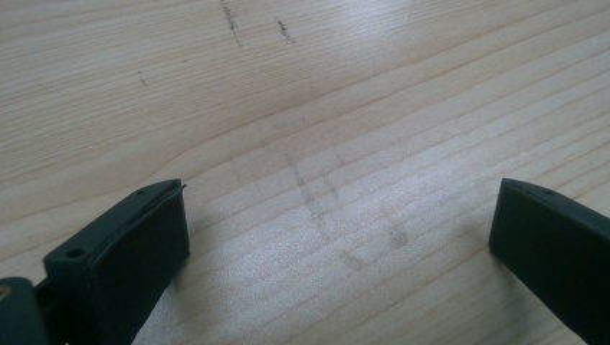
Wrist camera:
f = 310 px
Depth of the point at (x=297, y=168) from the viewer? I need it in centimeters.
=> About 10.8cm from the camera.
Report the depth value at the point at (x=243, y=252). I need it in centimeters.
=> About 9.6cm.
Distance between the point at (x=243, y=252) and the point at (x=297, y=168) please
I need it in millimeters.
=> Around 33mm, point to point.
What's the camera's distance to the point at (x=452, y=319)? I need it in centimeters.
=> 8.7cm, roughly.
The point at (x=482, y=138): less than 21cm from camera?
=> Yep.
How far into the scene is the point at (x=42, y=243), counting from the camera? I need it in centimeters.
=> The depth is 9.7cm.
